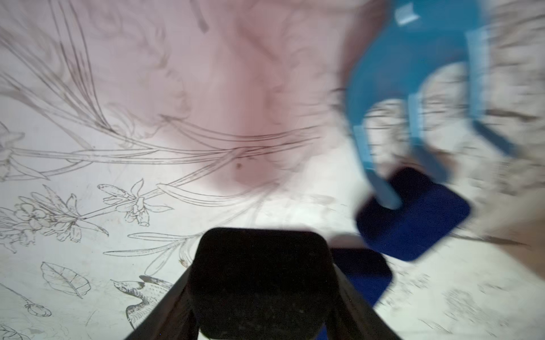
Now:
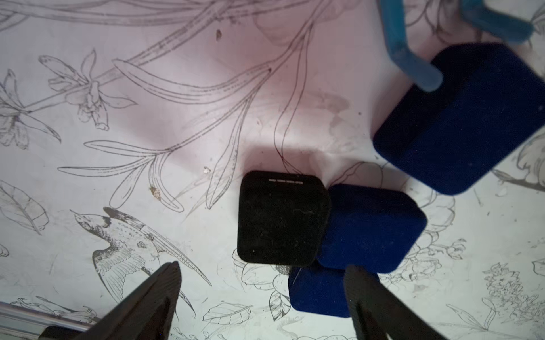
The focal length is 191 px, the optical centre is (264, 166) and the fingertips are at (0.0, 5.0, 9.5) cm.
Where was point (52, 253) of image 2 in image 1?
[90, 311]
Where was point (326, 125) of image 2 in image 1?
[319, 213]
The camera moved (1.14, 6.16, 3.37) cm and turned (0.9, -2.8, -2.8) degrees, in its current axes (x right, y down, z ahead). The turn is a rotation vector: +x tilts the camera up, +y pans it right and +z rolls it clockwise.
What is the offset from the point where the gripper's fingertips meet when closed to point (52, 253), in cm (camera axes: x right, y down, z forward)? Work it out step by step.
Same point in image 1: (90, 311)
Lens distortion: small, but non-square pixels can throw off triangulation
Depth by eye ≈ 16.9 cm
Right of the camera ≈ -18.7 cm
Down from the camera ≈ 7.3 cm
Offset = (right, down, depth) - fingertips = (-18.7, 7.3, 16.9) - (0.0, 5.0, 9.5) = (-18.7, 2.3, 7.4) cm
If I closed now, would that point be between the fingertips? no
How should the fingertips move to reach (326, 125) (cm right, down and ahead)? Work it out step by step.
Same point in image 1: (319, 213)
Lens distortion: small
With the camera's turn undone = (319, 213) rotated by (-0.9, 2.8, 2.8) degrees = (327, 220)
Shift in y = 220 - 125 = 95 px
Pixels from centre = 220 - 166 = 54 px
Depth = (focal length * move down - pixels from centre * move ahead) / shift = (191 * 6.16 - 54 * 3.37) / 95 = (1176.56 - 181.98) / 95 = 994.58 / 95 = 10.5 cm
Right of the camera ≈ 3.5 cm
Down from the camera ≈ -2.1 cm
Offset = (right, down, depth) - fingertips = (3.5, -2.1, 10.5) - (0.0, 5.0, 9.5) = (3.5, -7.1, 1.0) cm
If I closed now, would that point be between the fingertips? no
